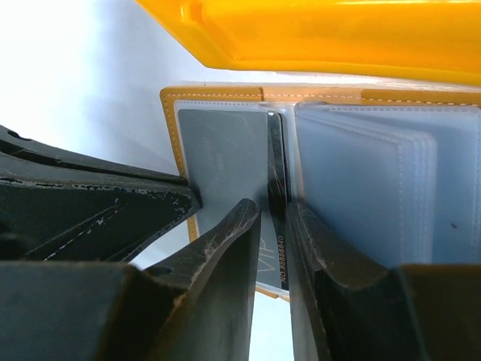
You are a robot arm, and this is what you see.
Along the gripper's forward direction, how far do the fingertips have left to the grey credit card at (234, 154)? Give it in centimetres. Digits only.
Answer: 2.5
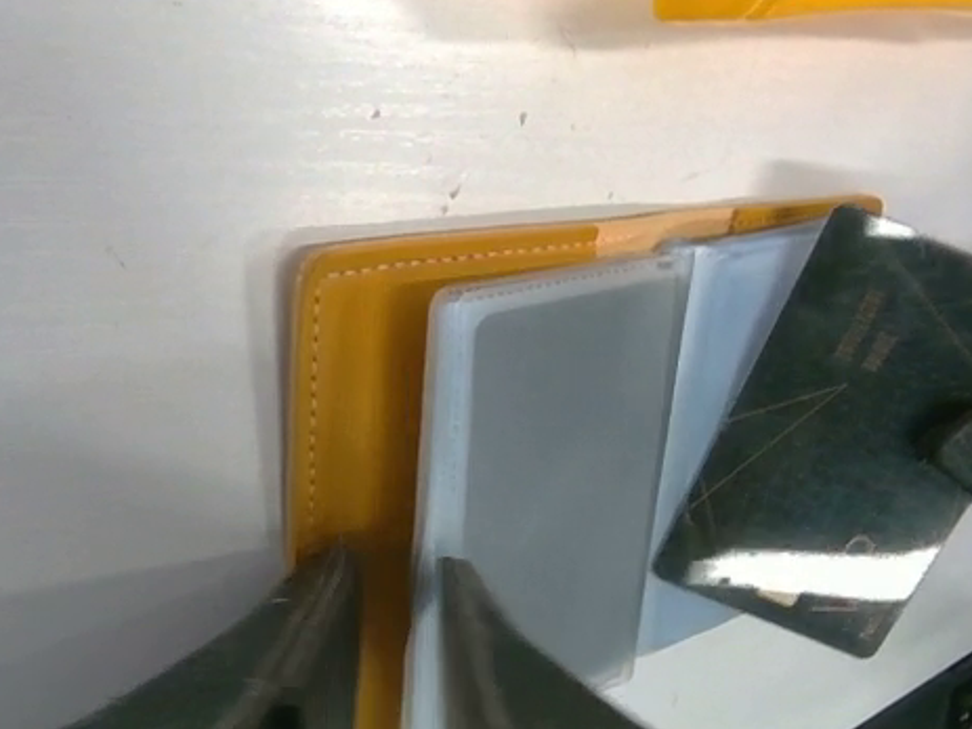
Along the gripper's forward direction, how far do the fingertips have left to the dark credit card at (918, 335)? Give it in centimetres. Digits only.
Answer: 5.6
